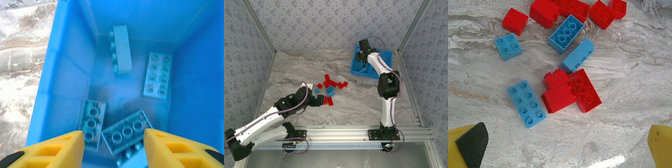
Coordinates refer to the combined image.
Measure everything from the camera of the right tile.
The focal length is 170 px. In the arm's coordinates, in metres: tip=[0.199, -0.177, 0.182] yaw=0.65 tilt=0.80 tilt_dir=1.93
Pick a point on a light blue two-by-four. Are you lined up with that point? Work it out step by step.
Light blue two-by-four: pixel (527, 103)
Spot straight below the gripper: (535, 128)
Gap right in the picture ≈ -0.014 m
Gap up in the picture ≈ 0.034 m
Picture right, in the arm's axes = (cos(yaw), sin(yaw)) = (cos(0.65), sin(0.65)) = (0.796, 0.605)
Picture up, in the arm's axes = (-sin(yaw), cos(yaw)) = (-0.605, 0.796)
Move = gap right · picture right + gap up · picture up = -0.014 · (0.796, 0.605) + 0.034 · (-0.605, 0.796) = (-0.032, 0.019) m
Target = tip + move = (0.199, -0.177) + (-0.032, 0.019) = (0.167, -0.158) m
Distance to move = √((-0.032)² + 0.019²) = 0.037 m
Lined up (within 0.02 m)? 0.037 ≥ 0.02, so no
